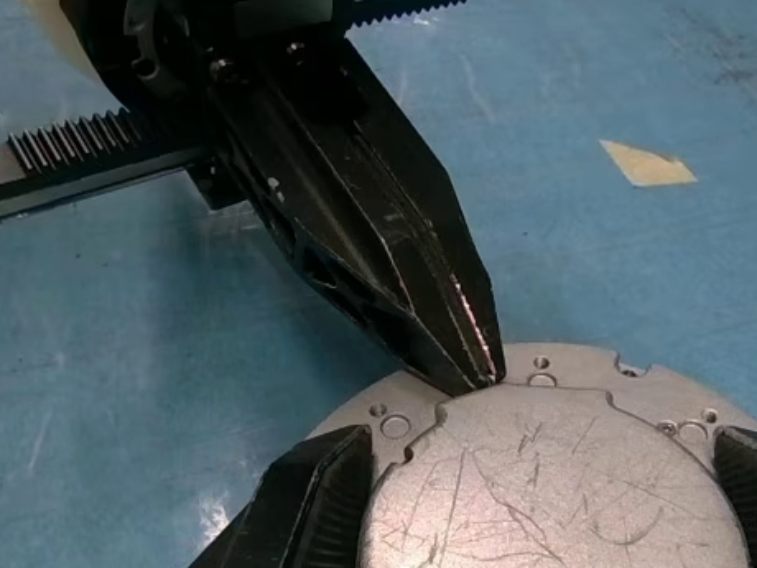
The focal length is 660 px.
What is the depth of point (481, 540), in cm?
8.5
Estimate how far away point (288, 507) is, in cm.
7.4
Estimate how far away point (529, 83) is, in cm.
26.5
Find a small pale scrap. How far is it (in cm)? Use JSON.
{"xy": [649, 170], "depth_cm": 23.1}
